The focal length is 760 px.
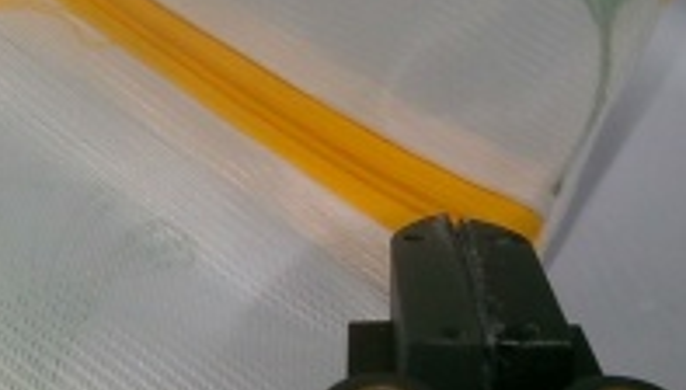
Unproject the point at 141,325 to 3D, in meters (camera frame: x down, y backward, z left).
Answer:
(0.017, -0.099, 0.026)

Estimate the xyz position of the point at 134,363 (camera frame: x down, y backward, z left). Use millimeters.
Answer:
(22, -96, 26)

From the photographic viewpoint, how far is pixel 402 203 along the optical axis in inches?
4.66

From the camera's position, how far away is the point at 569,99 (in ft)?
0.448

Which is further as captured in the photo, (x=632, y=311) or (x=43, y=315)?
(x=632, y=311)

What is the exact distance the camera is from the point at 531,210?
0.405 ft

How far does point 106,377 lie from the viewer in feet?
0.308

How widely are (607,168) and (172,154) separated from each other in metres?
0.074

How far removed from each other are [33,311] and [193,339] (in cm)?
2.0

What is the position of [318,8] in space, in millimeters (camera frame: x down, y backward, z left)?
(-32, -137, 4)

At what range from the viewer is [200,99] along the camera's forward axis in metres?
0.121

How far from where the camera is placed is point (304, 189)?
0.116 m

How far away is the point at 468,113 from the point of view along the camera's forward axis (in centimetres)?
13.1

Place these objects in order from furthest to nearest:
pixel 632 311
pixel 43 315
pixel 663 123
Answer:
pixel 663 123 > pixel 632 311 > pixel 43 315

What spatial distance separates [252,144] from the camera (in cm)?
11.8

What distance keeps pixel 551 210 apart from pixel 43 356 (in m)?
0.080

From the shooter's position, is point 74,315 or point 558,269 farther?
point 558,269

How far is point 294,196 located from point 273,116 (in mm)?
15

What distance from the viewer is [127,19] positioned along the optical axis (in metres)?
0.127

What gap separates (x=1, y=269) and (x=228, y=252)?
2.9 cm

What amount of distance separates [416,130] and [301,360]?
46mm

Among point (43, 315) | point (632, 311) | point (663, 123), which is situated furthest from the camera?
point (663, 123)

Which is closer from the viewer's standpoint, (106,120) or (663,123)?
(106,120)
